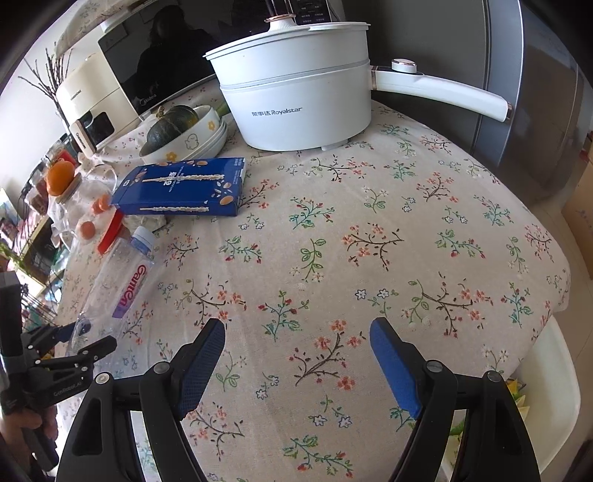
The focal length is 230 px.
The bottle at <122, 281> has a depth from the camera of 18.2 cm.
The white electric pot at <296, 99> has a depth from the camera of 21.4 cm.
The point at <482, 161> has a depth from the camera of 30.0 cm.
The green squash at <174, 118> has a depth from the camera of 26.5 cm.
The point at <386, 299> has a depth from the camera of 17.0 cm.
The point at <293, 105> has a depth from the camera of 22.1 cm.
